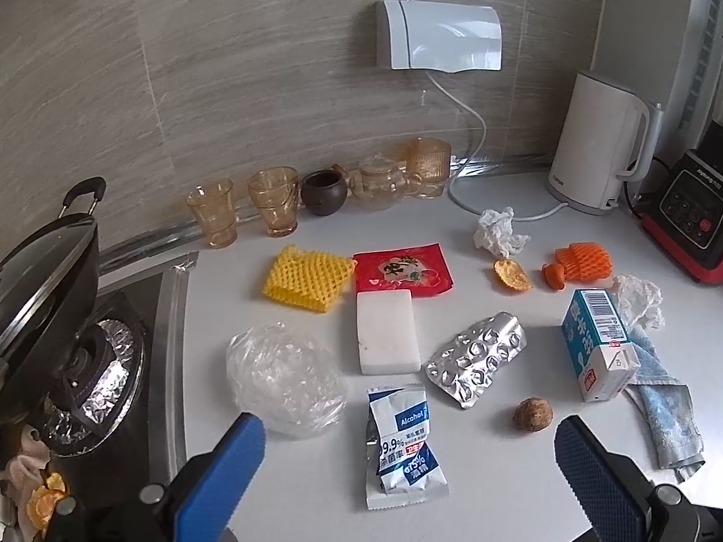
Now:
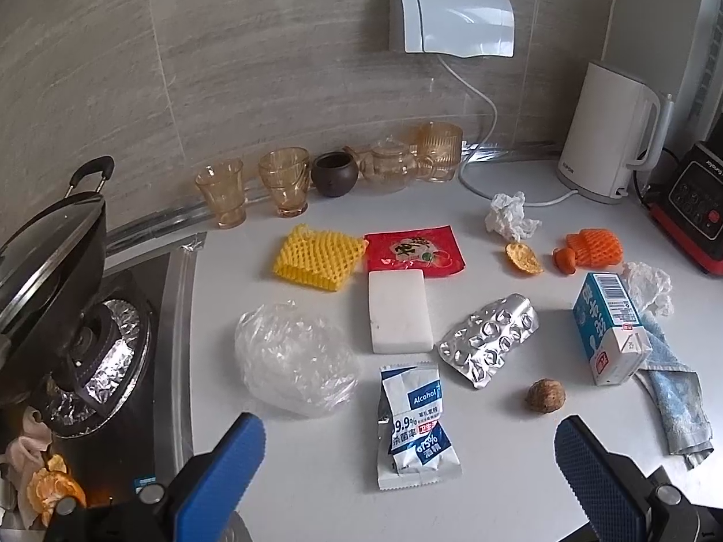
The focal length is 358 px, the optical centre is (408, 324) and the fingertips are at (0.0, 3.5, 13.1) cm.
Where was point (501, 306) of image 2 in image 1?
[489, 325]
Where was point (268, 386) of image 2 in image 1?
[259, 408]
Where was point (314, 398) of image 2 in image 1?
[304, 420]
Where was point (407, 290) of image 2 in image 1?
[395, 310]
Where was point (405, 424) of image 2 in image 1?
[392, 445]
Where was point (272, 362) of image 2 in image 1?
[262, 384]
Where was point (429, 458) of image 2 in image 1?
[417, 478]
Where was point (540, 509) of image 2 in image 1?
[530, 525]
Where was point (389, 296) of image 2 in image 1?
[377, 317]
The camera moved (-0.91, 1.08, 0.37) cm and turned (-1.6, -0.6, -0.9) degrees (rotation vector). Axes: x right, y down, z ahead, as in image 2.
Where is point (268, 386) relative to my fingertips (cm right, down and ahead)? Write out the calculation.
Same point in image 1: (259, 408)
Lens distortion: small
With the camera's turn undone = (259, 408) rotated by (1.6, 0.6, 0.9) degrees = (263, 395)
Disparity in y = 395 - 386 = 9 px, too small to triangulate
Estimated depth ≈ 30.0 cm
Right of the camera ≈ -12.6 cm
Down from the camera ≈ 5.5 cm
Offset = (right, down, depth) - fingertips = (-12.6, 5.5, 30.0) - (0.0, 3.5, 13.1) = (-12.6, 2.0, 16.9) cm
Is that point where the fingertips would close? no
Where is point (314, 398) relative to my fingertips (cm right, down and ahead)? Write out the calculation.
Same point in image 1: (304, 420)
Lens distortion: small
With the camera's turn undone = (304, 420) rotated by (1.6, 0.6, 0.9) degrees = (307, 407)
Disparity in y = 407 - 398 = 9 px, too small to triangulate
Estimated depth ≈ 29.7 cm
Right of the camera ≈ -8.1 cm
Down from the camera ≈ 6.4 cm
Offset = (right, down, depth) - fingertips = (-8.1, 6.4, 29.7) - (0.0, 3.5, 13.1) = (-8.1, 2.9, 16.6) cm
Is that point where the fingertips would close? no
